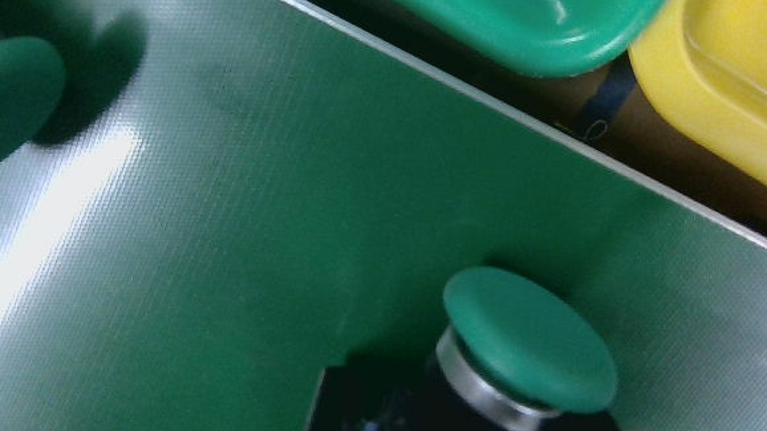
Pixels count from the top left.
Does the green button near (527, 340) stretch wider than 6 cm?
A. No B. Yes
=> A
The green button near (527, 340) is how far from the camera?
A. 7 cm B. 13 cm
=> B
